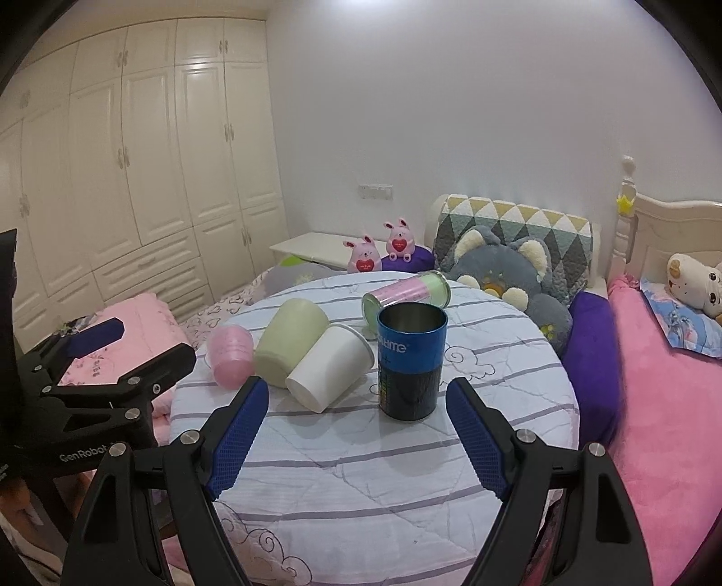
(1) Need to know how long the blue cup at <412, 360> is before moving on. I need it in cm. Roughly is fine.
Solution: 12 centimetres
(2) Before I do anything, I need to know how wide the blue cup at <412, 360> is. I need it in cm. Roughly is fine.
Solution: 6 centimetres
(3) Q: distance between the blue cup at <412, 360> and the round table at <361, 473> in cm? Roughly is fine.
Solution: 11 centimetres
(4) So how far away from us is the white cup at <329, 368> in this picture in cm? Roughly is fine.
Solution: 28 centimetres
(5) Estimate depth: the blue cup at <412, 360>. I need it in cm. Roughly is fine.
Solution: 23 centimetres
